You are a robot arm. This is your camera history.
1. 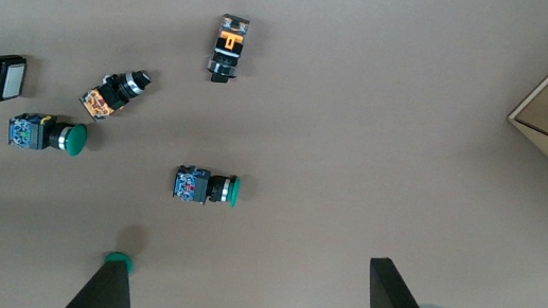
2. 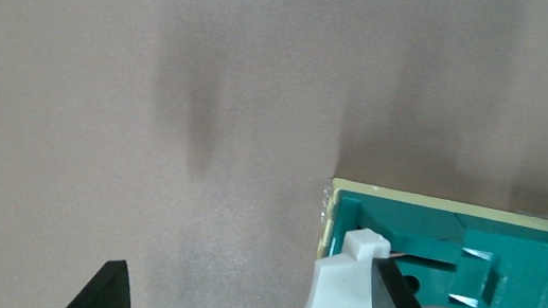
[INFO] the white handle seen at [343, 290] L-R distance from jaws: Right by 0.03 m.
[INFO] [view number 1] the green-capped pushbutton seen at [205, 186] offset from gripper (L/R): Left by 0.07 m.
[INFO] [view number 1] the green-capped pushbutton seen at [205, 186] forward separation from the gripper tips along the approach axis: 0.33 m.
